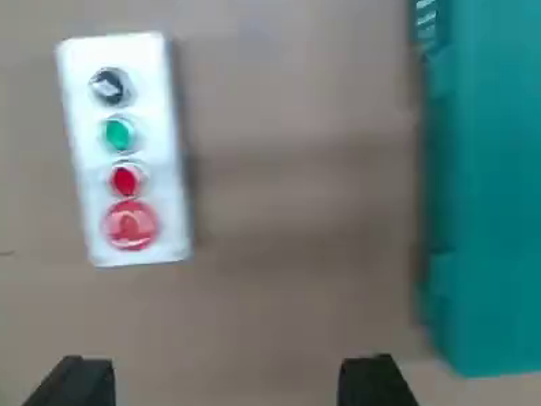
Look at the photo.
The distance between the lens and the box seen at [125, 152] is 37.8cm.
The distance between the lens and the spot at [515, 304] is 41.8cm.
The distance between the lens and the spot at [323, 283] is 48.7cm.
The distance between the lens and the spot at [196, 345] is 50.0cm.
The distance between the lens and the spot at [410, 17] is 42.8cm.
